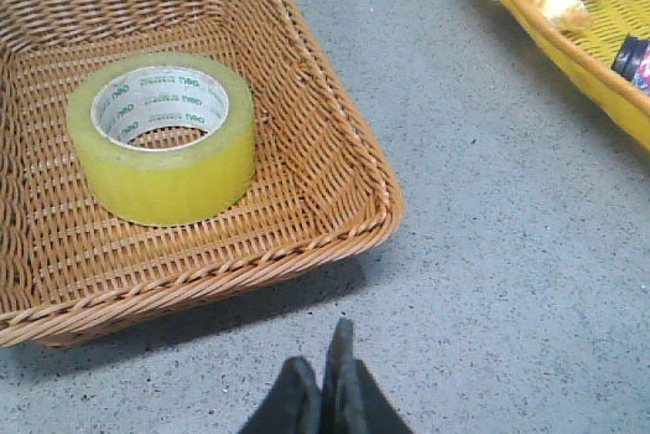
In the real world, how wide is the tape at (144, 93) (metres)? The width of the tape at (144, 93) is 0.102 metres.
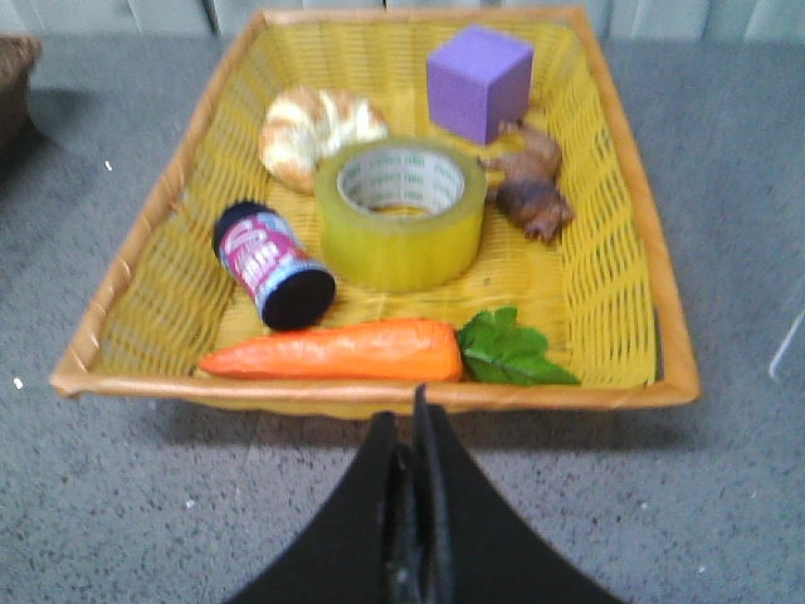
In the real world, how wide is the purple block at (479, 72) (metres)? The width of the purple block at (479, 72) is 0.080 metres.
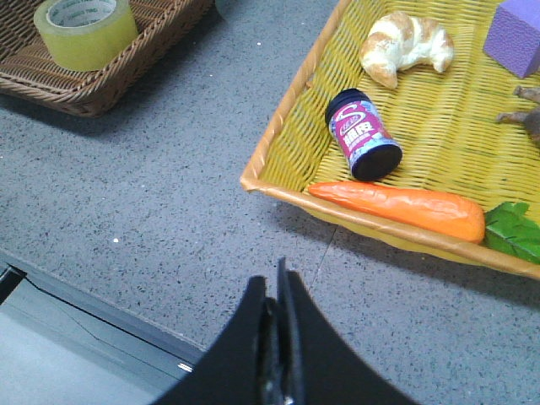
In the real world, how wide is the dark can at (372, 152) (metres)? The width of the dark can at (372, 152) is 0.041 metres.
